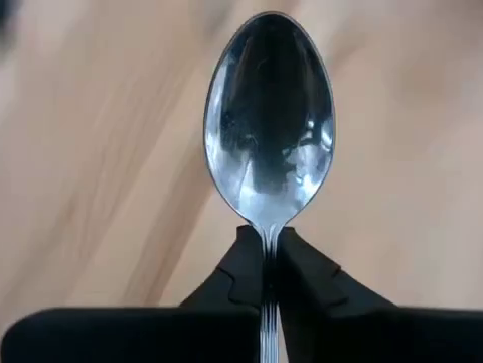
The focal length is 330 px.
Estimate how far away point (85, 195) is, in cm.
18.4
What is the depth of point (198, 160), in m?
0.201
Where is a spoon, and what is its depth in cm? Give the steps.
Pixel: (269, 137)
Edge pixels: (216, 187), (319, 187)
Apparent span = 319 - 216 = 103 px
Real span ≈ 3.3 cm
Distance = focal length × real span / apparent span = 330 × 3.3 / 103 = 10.6 cm
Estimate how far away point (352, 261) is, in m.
0.200
